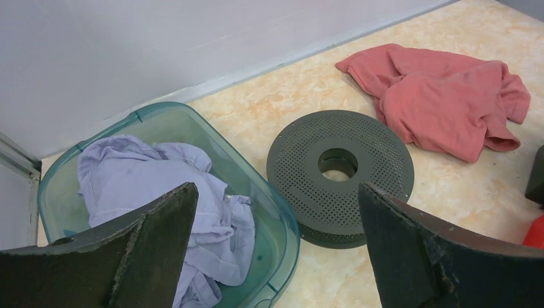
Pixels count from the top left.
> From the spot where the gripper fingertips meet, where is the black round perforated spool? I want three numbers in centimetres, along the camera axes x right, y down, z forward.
[8.6, -4.1, 25.8]
